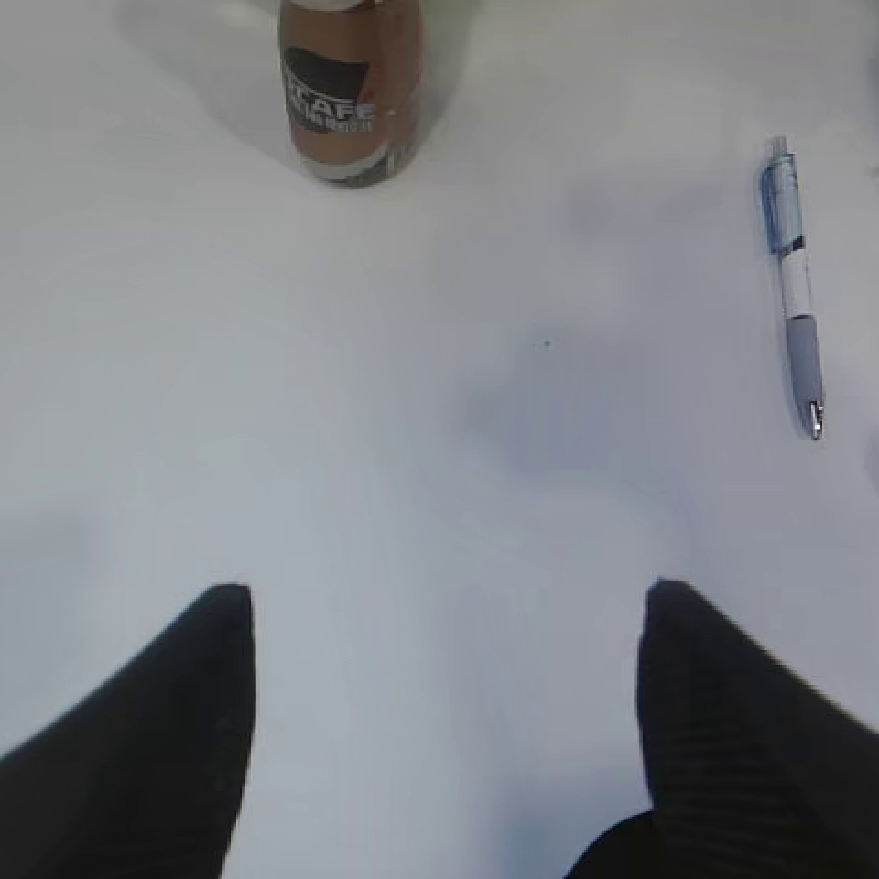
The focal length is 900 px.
(1) With pixel rows counted downward from the top edge, which has the smaller row number, the brown coffee bottle at (350,54) or the pen at (782,191)?
Solution: the brown coffee bottle
(2) Suppose the pen at (782,191) is dragged straight away from the brown coffee bottle at (350,54). Which way does it move in the camera's view, right or left?
Solution: right
(3) Between the pen at (782,191) and the image centre, which has the smaller pixel x-coordinate, the object or the centre?
Solution: the centre
